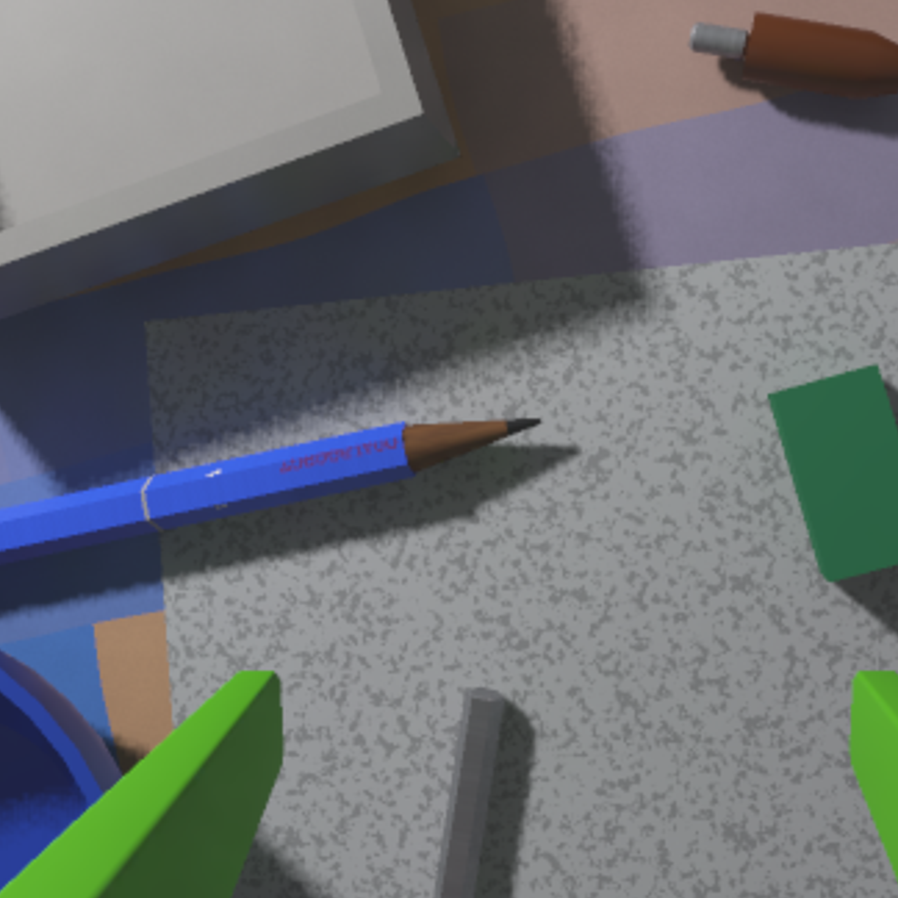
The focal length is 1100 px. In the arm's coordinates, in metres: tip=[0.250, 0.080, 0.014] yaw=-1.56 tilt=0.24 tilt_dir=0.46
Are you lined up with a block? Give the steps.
Block: at (852, 475)
Where the gripper would land: (591, 649)
Offset right in the image: about 0.047 m
Offset up in the image: about 0.034 m
Image right, in the arm's axes = (cos(yaw), sin(yaw)) = (cos(-1.56), sin(-1.56)) = (0.011, -1.000)
Image up, in the arm's axes = (-sin(yaw), cos(yaw)) = (1.000, 0.011)
Move = offset right * image right + offset up * image up = 0.047 * (0.011, -1.000) + 0.034 * (1.000, 0.011) = (0.035, -0.047) m
Target = tip + move = (0.250, 0.080) + (0.035, -0.047) = (0.285, 0.033) m
Distance to move = sqrt(0.035^2 + (-0.047)^2) = 0.059 m
Lined up (within 0.02 m)? 0.059 >= 0.02, so no
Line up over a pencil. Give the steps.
Pencil: at (189, 497)
Where the gripper would land: (591, 649)
Offset right in the image: about -0.077 m
Offset up in the image: about 0.029 m
Image right, in the arm's axes = (cos(yaw), sin(yaw)) = (cos(-1.56), sin(-1.56)) = (0.011, -1.000)
Image up, in the arm's axes = (-sin(yaw), cos(yaw)) = (1.000, 0.011)
Move = offset right * image right + offset up * image up = -0.077 * (0.011, -1.000) + 0.029 * (1.000, 0.011) = (0.028, 0.077) m
Target = tip + move = (0.250, 0.080) + (0.028, 0.077) = (0.278, 0.157) m
Distance to move = sqrt(0.028^2 + 0.077^2) = 0.082 m
Lined up before moving (within 0.02 m)? 0.082 >= 0.02, so no
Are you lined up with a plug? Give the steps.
Plug: at (807, 56)
Where the gripper would land: (591, 649)
Offset right in the image: about 0.040 m
Offset up in the image: about 0.110 m
Image right, in the arm's axes = (cos(yaw), sin(yaw)) = (cos(-1.56), sin(-1.56)) = (0.011, -1.000)
Image up, in the arm's axes = (-sin(yaw), cos(yaw)) = (1.000, 0.011)
Move = offset right * image right + offset up * image up = 0.040 * (0.011, -1.000) + 0.110 * (1.000, 0.011) = (0.110, -0.039) m
Target = tip + move = (0.250, 0.080) + (0.110, -0.039) = (0.360, 0.041) m
Distance to move = sqrt(0.110^2 + (-0.039)^2) = 0.117 m
Lined up (within 0.02 m)? 0.117 >= 0.02, so no
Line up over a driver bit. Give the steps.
Driver bit: at (458, 860)
Where the gripper would land: (591, 649)
Offset right in the image: about -0.024 m
Offset up in the image: about -0.039 m
Image right, in the arm's axes = (cos(yaw), sin(yaw)) = (cos(-1.56), sin(-1.56)) = (0.011, -1.000)
Image up, in the arm's axes = (-sin(yaw), cos(yaw)) = (1.000, 0.011)
Move = offset right * image right + offset up * image up = -0.024 * (0.011, -1.000) + (-0.039) * (1.000, 0.011) = (-0.039, 0.024) m
Target = tip + move = (0.250, 0.080) + (-0.039, 0.024) = (0.211, 0.104) m
Distance to move = sqrt((-0.039)^2 + 0.024^2) = 0.046 m
Lined up before moving (within 0.02 m)? 0.046 >= 0.02, so no
